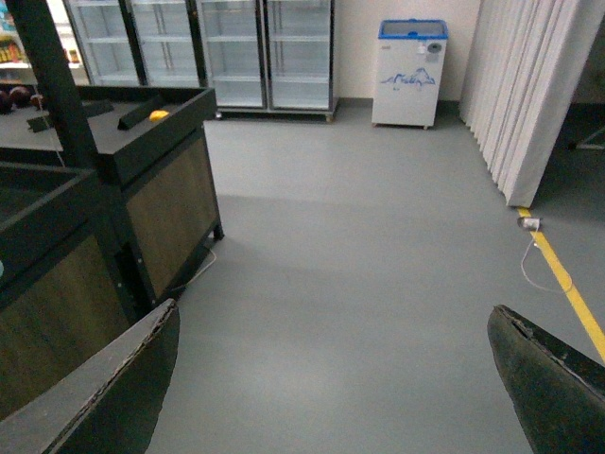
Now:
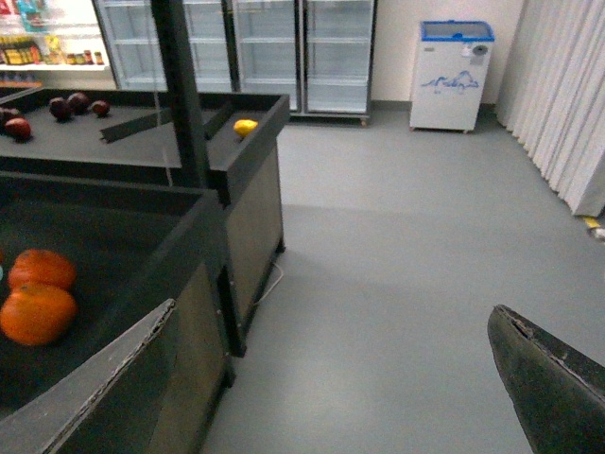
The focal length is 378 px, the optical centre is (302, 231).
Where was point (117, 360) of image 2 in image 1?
on the gripper
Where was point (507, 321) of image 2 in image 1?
on the gripper
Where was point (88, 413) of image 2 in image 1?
on the gripper
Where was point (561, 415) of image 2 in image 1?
on the gripper
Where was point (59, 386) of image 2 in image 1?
on the gripper
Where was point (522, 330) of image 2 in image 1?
on the gripper
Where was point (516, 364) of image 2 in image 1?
on the gripper
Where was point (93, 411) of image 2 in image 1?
on the gripper
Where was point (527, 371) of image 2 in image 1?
on the gripper
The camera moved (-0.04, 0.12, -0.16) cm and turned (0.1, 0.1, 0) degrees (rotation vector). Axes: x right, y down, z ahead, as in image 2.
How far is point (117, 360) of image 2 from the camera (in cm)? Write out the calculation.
Match in image 1: it moves with the camera, so can't triangulate
Estimated depth ≈ 7.4 cm
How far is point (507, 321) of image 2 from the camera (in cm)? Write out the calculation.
Match in image 1: it moves with the camera, so can't triangulate
Estimated depth ≈ 9.3 cm
